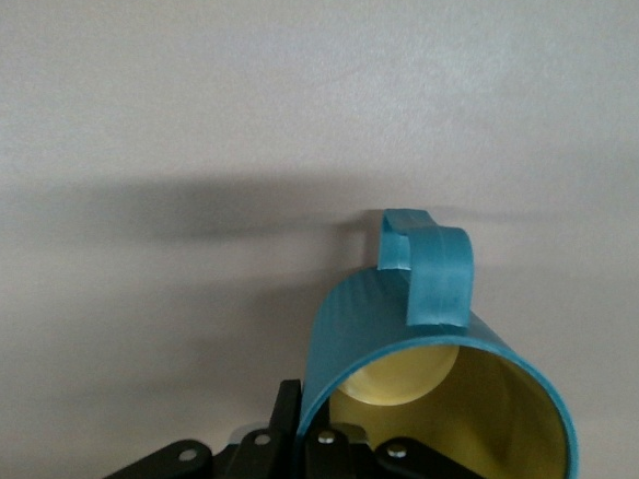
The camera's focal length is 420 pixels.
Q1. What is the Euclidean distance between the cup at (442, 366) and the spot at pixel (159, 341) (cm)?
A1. 13.6 centimeters.

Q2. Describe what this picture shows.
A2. A blue mug with a yellow inside lies on its side on a plain pale grey surface, with the black fingers of a gripper at its rim.

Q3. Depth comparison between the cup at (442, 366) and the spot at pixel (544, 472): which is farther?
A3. The cup at (442, 366).

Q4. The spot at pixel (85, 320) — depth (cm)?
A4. 20.9 centimeters.

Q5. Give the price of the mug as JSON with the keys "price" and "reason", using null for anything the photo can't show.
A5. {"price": null, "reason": "The photo doesn't show what the mug cost."}

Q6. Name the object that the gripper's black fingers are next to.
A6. The mug

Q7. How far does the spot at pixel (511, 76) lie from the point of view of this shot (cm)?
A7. 17.6 centimeters.

